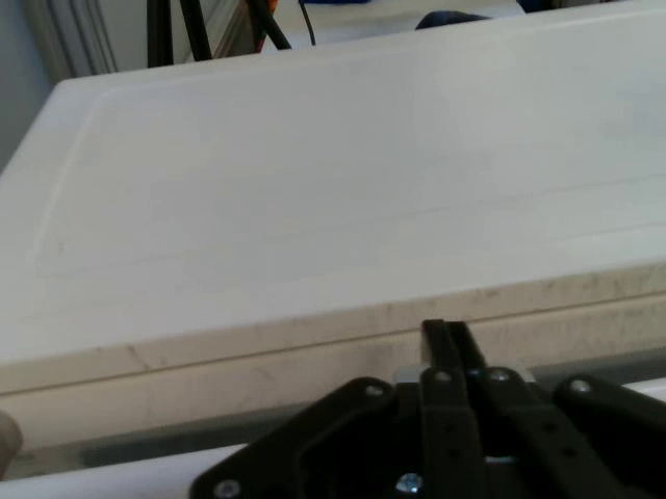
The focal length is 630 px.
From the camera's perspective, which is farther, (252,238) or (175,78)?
(175,78)

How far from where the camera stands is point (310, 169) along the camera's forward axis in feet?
1.065

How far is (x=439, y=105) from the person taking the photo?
37.2 cm

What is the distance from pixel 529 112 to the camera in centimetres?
35.1

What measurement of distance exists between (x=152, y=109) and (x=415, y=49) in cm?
19.0

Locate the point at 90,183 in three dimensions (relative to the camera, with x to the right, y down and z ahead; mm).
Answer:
(-130, -35, 338)

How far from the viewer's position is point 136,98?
43.7cm

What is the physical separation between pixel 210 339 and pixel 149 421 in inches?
1.90

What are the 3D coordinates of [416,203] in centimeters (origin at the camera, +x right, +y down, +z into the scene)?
(3.8, -2.1, 28.7)

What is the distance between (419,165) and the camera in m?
0.315

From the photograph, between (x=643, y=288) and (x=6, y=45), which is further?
(x=6, y=45)

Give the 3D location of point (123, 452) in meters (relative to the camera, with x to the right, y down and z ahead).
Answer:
(-0.086, 0.083, 0.259)

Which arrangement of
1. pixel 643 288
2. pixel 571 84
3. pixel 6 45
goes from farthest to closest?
pixel 6 45
pixel 571 84
pixel 643 288

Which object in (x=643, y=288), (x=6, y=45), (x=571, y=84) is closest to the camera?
(x=643, y=288)

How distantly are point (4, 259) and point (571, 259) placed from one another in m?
0.242

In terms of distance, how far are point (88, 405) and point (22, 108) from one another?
77.3 cm

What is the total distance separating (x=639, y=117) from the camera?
0.331 m

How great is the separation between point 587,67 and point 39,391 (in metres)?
0.352

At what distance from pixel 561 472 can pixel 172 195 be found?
0.254m

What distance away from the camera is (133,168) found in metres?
0.346

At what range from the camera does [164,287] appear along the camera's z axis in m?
0.255

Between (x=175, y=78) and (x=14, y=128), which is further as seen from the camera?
(x=14, y=128)

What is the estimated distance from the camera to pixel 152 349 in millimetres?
233
